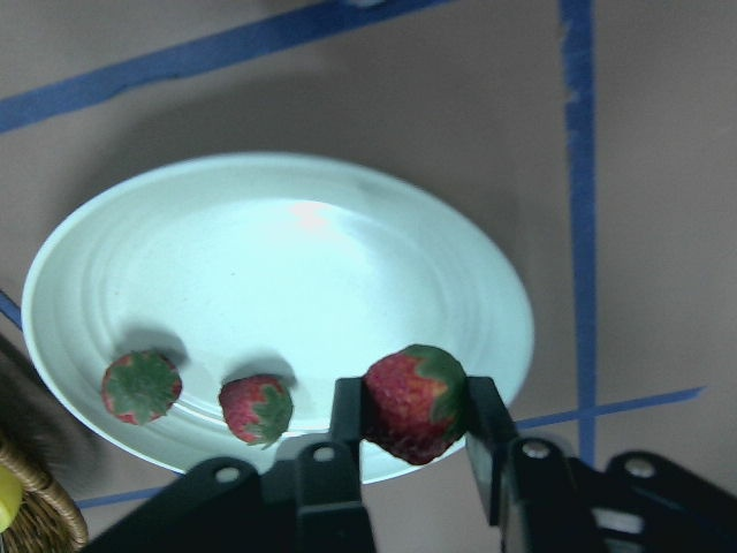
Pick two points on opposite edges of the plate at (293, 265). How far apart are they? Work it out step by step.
Physical size ≈ 17.9 cm
Edges: (37, 368), (490, 241)
Apparent size = sqrt((490 - 37)^2 + (368 - 241)^2) = 470 px
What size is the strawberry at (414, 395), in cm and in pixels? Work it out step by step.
Physical size ≈ 3.1 cm
Edges: (414, 345), (414, 463)
Apparent size = 463 - 345 = 118 px
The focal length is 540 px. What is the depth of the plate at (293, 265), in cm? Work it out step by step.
Depth = focal length * physical size / apparent size = 540 * 17.9 / 470 = 20.6 cm
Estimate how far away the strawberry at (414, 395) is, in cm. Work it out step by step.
Depth = focal length * physical size / apparent size = 540 * 3.1 / 118 = 14.2 cm
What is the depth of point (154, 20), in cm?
15.1
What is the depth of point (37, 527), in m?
0.318
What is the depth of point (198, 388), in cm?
25.6
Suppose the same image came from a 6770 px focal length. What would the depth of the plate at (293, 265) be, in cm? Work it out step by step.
Depth = focal length * physical size / apparent size = 6770 * 17.9 / 470 = 257.8 cm
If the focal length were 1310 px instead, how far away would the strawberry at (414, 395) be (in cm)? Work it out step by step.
Depth = focal length * physical size / apparent size = 1310 * 3.1 / 118 = 34.4 cm
